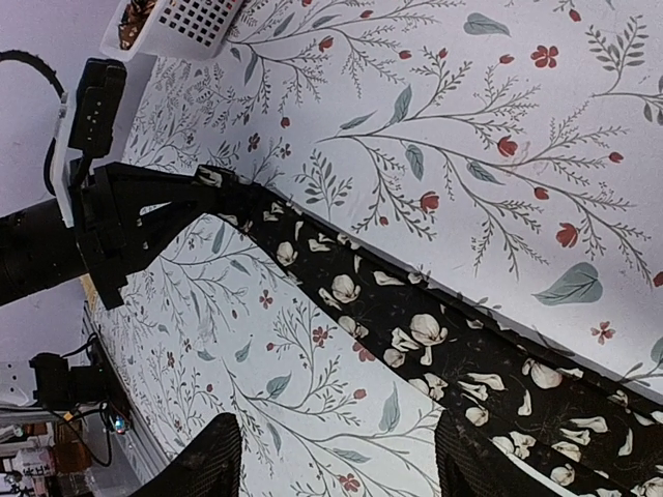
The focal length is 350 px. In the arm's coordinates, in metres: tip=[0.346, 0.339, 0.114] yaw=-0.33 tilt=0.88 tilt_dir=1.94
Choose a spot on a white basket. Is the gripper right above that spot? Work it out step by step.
White basket: at (182, 28)
Where the gripper would land: (449, 374)
Offset right in the picture ≈ -0.217 m
Offset up in the picture ≈ 0.324 m
Picture right, in the arm's axes = (cos(yaw), sin(yaw)) = (cos(-0.33), sin(-0.33)) = (0.946, -0.324)
Picture up, in the arm's axes = (-sin(yaw), cos(yaw)) = (0.324, 0.946)
Move = offset right · picture right + offset up · picture up = -0.217 · (0.946, -0.324) + 0.324 · (0.324, 0.946) = (-0.100, 0.377) m
Goal = tip + move = (0.346, 0.339) + (-0.100, 0.377) = (0.246, 0.716) m
Length of the move = √((-0.100)² + 0.377²) = 0.390 m
Lined up (within 0.02 m)? 0.390 ≥ 0.02, so no
